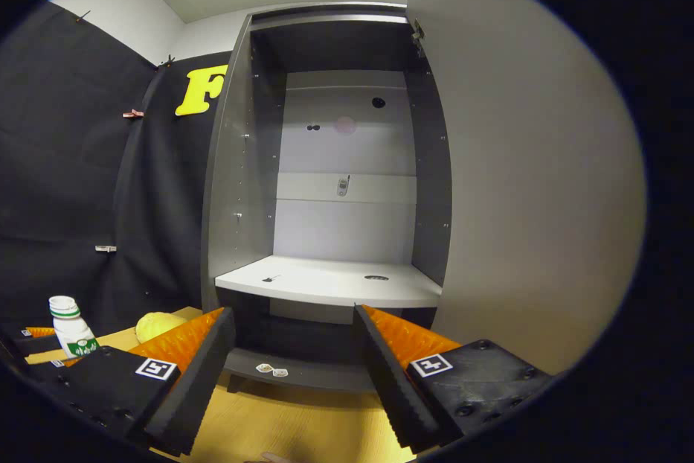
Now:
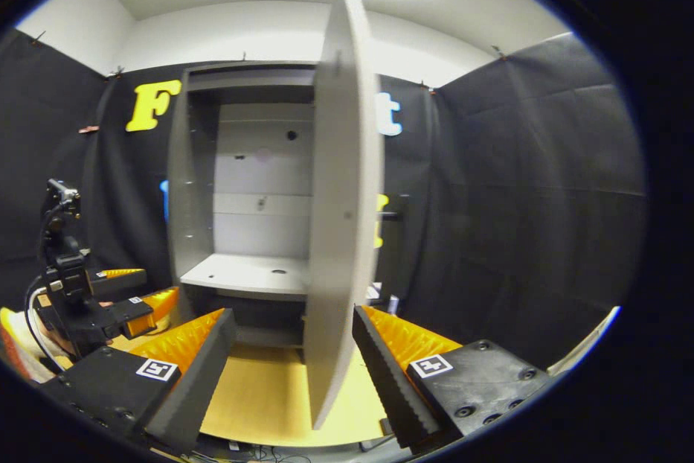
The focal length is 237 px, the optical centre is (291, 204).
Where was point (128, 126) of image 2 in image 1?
[177, 110]
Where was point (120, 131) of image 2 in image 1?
[167, 117]
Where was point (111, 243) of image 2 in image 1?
[143, 240]
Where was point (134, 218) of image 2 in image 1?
[172, 212]
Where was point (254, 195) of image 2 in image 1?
[332, 175]
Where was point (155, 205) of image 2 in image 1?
[196, 196]
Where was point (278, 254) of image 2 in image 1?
[366, 260]
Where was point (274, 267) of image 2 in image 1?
[368, 272]
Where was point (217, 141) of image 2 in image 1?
[284, 110]
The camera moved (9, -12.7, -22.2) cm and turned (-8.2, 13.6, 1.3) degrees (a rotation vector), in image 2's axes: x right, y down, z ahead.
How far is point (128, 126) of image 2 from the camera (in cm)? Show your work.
In image 1: (177, 110)
Lens distortion: too large to triangulate
Depth by eye ~ 85.0 cm
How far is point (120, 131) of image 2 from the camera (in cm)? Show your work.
In image 1: (167, 117)
Lens distortion: too large to triangulate
Depth by eye ~ 84.6 cm
